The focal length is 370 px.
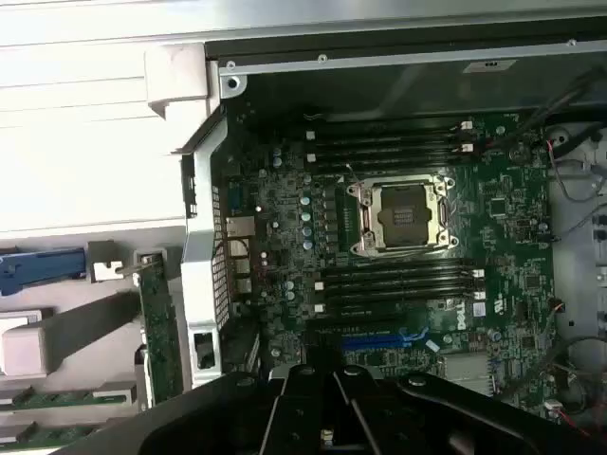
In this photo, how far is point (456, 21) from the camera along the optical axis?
1.192ft

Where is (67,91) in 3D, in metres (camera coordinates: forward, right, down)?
(0.366, -0.233, -0.140)

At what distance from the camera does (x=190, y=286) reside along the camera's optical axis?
0.204m

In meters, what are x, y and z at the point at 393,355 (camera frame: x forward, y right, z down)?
(0.358, 0.087, 0.119)

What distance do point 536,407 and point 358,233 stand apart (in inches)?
9.67

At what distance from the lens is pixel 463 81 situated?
0.878 ft

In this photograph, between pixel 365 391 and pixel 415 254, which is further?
pixel 415 254

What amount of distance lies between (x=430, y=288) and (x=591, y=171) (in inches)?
7.89

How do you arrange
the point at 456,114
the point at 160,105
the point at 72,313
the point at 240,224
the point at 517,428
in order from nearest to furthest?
the point at 517,428
the point at 160,105
the point at 72,313
the point at 240,224
the point at 456,114

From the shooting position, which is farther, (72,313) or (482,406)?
(72,313)

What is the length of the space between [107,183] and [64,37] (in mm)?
150

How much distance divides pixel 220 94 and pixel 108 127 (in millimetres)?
220

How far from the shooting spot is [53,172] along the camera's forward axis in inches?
14.49

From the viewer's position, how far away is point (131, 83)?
36.6cm

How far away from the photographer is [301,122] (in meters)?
0.346

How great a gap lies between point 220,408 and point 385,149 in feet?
0.999

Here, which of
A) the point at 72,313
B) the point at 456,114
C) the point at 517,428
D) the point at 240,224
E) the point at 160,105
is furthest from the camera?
the point at 456,114

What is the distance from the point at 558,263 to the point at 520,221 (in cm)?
5.6

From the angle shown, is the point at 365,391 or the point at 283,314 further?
the point at 283,314

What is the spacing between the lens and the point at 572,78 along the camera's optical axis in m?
0.277

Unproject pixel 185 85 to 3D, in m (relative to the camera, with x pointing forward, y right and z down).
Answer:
(0.202, -0.064, -0.080)

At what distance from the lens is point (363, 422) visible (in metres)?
0.081

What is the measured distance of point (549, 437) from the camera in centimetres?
7.5
